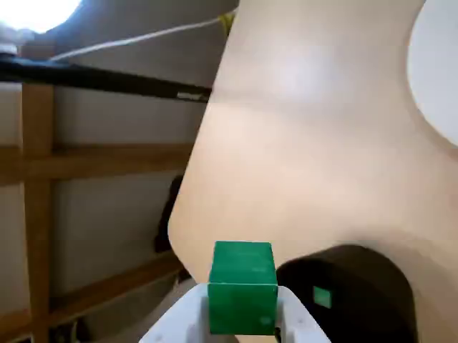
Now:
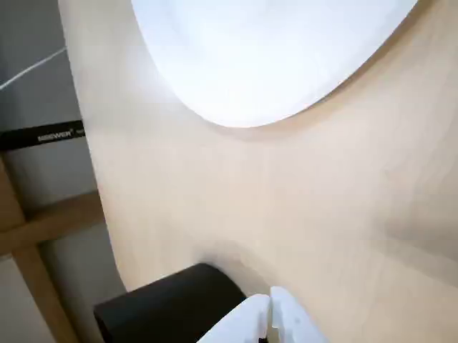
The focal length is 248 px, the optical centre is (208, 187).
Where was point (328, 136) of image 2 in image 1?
out of view
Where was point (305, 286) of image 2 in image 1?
out of view
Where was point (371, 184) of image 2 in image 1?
out of view
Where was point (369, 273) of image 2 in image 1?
out of view
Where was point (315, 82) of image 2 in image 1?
out of view
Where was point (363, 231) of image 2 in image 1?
out of view
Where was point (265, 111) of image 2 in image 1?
out of view
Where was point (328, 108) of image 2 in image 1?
out of view
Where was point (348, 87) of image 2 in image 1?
out of view
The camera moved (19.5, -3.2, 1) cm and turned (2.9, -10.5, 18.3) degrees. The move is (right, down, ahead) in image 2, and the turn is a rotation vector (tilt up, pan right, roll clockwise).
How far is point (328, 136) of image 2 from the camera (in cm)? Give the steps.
In image 1: out of view, so can't triangulate
Depth ~ 10.0 cm
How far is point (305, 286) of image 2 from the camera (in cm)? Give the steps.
In image 1: out of view, so can't triangulate
Depth ~ 13.1 cm
